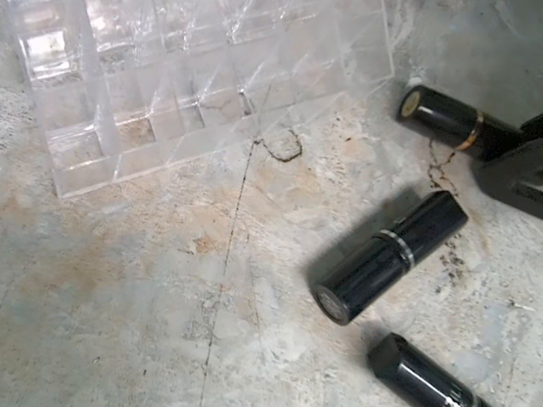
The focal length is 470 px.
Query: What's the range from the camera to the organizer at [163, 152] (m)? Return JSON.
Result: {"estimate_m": 0.200}
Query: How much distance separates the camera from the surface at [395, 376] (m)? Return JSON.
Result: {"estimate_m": 0.203}
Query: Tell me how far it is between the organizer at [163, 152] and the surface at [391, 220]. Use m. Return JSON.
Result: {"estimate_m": 0.112}
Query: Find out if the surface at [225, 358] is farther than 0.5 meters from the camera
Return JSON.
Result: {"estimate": false}
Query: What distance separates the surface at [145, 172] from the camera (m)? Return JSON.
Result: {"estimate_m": 0.195}
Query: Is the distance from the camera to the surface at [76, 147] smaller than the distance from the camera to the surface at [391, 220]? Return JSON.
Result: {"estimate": true}
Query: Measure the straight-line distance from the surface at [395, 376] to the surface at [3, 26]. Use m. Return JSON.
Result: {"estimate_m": 0.214}
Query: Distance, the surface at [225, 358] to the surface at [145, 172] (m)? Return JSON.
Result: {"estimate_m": 0.080}
